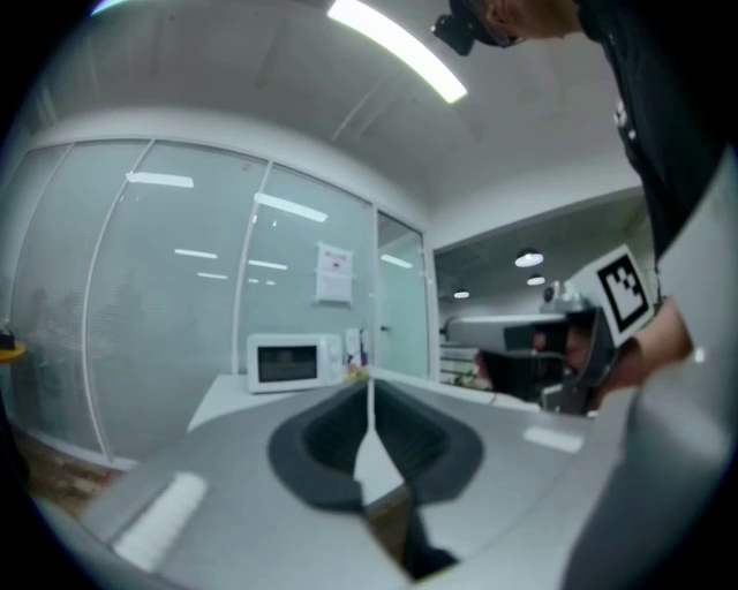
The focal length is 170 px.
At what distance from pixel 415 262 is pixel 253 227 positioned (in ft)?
6.100

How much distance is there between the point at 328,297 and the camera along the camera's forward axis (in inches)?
51.45

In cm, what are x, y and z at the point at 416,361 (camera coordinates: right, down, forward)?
(59.2, 82.4, 207.7)

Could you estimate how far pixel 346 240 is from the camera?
1486 mm

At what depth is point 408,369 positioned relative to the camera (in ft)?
6.894

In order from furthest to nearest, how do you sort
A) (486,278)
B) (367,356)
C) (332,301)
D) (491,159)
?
(486,278), (491,159), (332,301), (367,356)

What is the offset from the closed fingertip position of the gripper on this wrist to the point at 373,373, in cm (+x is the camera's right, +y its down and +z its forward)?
(1.1, 41.4, 88.0)

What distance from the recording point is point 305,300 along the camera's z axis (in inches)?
47.28

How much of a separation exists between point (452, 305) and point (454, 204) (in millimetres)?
4627

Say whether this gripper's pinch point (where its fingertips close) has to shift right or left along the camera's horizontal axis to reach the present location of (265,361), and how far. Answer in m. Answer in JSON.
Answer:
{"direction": "left", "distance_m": 0.452}

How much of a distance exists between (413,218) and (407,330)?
147.5cm

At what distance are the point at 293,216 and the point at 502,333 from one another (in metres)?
1.449

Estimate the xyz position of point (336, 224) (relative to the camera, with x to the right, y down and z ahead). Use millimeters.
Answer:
(-295, -631, 1443)

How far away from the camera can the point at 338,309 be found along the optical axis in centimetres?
135.5

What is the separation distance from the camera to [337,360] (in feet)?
2.637

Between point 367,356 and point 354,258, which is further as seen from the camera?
point 354,258

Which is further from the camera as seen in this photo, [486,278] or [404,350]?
[486,278]

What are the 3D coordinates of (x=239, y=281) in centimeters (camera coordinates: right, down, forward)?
(-81.5, -8.9, 93.8)

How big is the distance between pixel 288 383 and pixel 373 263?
1224 mm

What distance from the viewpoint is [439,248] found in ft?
7.527

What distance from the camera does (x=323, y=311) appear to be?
50.13 inches

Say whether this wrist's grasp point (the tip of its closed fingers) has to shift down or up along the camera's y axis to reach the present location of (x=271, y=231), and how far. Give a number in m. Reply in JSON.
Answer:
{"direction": "up", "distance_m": 0.517}

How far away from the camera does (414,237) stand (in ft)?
7.446

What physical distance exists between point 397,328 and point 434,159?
8.823 ft

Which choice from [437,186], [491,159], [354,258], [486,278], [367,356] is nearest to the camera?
[367,356]

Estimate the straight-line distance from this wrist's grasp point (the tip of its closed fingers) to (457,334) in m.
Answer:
0.086

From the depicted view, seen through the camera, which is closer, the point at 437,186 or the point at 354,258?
the point at 354,258
